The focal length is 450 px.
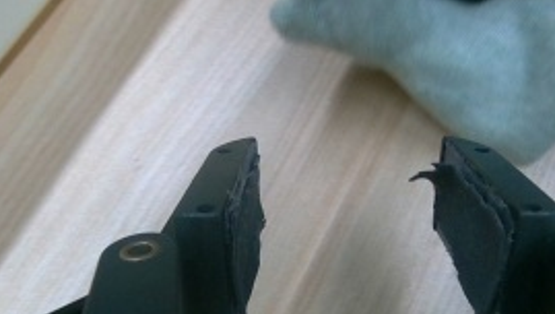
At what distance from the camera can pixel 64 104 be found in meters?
0.162

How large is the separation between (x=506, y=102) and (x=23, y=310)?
0.154m

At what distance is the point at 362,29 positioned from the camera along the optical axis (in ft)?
0.417

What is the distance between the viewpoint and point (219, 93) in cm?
15.7

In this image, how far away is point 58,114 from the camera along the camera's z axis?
0.527 feet

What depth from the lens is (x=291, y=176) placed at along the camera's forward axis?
14.3 centimetres

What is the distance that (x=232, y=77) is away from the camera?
15.9 centimetres

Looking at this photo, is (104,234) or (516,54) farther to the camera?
(104,234)

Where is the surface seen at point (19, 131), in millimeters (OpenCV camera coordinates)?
(-87, -8, 160)

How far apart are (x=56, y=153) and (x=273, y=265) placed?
82mm

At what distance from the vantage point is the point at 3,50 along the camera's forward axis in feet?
0.542

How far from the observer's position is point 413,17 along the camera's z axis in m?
0.125

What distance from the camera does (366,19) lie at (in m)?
0.125

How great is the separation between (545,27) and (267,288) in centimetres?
10.7

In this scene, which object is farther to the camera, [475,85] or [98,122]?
[98,122]

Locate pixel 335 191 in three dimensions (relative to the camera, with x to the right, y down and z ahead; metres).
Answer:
(0.018, 0.011, 0.139)

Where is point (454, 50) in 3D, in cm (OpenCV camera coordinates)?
(5.1, -3.1, 12.6)

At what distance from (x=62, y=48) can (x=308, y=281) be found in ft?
0.400

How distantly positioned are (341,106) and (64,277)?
0.333 ft

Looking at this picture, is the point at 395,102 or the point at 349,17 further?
the point at 395,102
